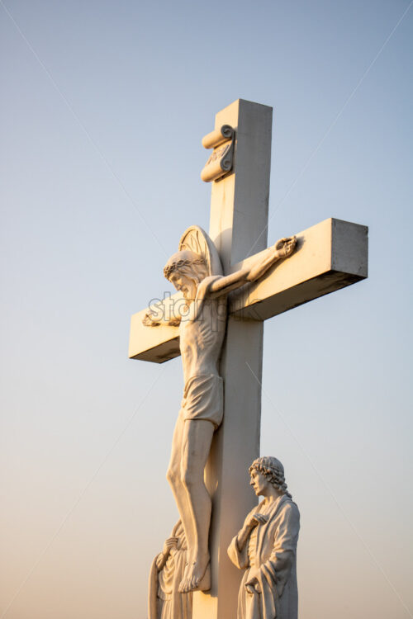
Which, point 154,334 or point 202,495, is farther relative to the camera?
point 154,334

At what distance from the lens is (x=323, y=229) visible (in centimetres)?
577

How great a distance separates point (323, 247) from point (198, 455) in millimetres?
1529

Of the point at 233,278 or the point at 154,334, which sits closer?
the point at 233,278

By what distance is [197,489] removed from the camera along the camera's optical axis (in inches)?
243

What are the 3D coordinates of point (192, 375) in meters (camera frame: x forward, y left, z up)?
(6.41, 0.09, -0.42)

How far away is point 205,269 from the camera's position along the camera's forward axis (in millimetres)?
6754

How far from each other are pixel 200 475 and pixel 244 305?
1107 mm

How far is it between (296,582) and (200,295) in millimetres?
1954

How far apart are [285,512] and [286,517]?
0.04 m

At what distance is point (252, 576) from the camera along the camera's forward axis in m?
5.54

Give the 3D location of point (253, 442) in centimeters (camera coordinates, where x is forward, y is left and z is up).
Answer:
(633, -30, -84)

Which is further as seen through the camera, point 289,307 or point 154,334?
point 154,334

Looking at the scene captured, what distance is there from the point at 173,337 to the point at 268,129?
1.63 m

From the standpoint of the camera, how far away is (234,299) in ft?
21.5

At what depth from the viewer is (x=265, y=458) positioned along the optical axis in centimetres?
583

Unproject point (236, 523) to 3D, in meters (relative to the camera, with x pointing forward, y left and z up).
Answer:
(6.12, -0.18, -1.31)

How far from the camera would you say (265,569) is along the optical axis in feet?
18.0

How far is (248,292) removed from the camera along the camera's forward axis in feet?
21.0

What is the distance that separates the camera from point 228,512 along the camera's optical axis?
20.1 ft

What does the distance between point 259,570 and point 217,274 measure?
6.73 feet
